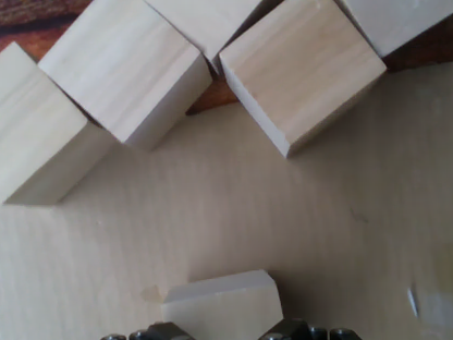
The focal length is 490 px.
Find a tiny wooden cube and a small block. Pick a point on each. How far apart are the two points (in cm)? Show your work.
Tiny wooden cube: at (28, 145), depth ≈ 24.8 cm
Small block: at (122, 63), depth ≈ 24.7 cm
Offset across the image ≈ 6.2 cm
Depth offset = 24.8 − 24.7 = 0.1 cm
Total distance = √(offset across the image² + depth offset²) = √(6.2² + 0.1²) = 6.2 cm
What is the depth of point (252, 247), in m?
0.31
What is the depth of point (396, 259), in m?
0.31
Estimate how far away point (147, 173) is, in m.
0.31
